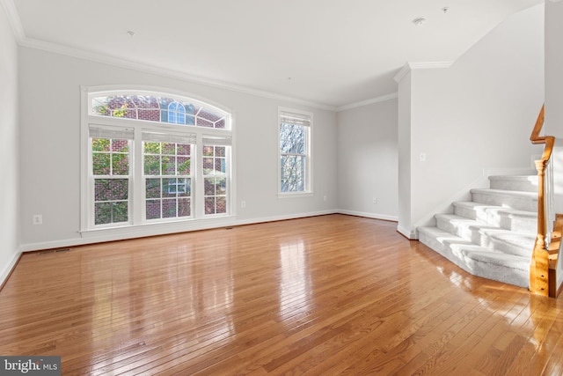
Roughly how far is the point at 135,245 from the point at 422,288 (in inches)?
142

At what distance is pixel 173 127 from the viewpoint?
4.64 m

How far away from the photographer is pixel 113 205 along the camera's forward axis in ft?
13.8

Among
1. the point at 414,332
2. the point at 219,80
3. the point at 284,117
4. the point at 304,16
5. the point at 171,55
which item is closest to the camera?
the point at 414,332

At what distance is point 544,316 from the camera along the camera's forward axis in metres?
1.89

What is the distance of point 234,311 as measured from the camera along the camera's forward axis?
200 cm

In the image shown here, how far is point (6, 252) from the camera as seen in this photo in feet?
9.11

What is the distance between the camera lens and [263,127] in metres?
5.75

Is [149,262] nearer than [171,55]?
Yes

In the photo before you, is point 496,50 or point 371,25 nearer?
point 371,25

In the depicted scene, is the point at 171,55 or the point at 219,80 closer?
the point at 171,55

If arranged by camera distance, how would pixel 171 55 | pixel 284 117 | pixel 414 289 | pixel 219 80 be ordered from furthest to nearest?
pixel 284 117
pixel 219 80
pixel 171 55
pixel 414 289

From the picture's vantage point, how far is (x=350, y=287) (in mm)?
2418

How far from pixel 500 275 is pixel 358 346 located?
5.92 feet

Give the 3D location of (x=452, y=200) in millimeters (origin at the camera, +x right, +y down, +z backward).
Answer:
(2607, 188, -4262)

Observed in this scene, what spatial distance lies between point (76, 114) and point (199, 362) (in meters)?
3.89

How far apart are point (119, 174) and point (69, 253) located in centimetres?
126

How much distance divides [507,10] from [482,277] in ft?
8.77

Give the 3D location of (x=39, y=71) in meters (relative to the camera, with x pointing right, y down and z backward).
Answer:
(-3.12, -1.49, -3.60)

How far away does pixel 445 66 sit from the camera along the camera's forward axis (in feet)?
13.7

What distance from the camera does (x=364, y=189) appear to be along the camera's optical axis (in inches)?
255

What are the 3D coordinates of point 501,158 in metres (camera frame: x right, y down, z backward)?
(3.35, -0.44, -4.26)

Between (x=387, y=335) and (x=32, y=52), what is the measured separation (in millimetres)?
4979
